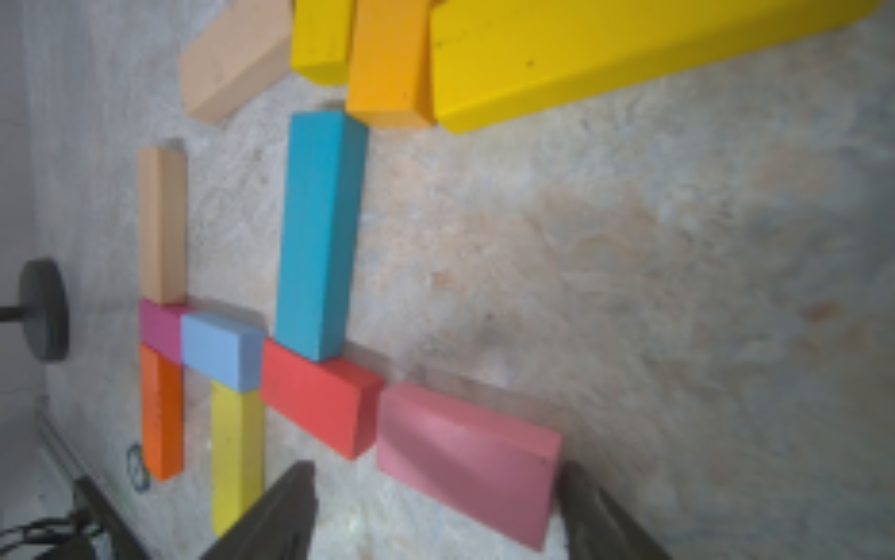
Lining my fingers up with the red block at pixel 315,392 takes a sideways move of two inches to the left.
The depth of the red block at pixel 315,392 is five inches.
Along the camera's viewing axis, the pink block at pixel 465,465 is four inches out.
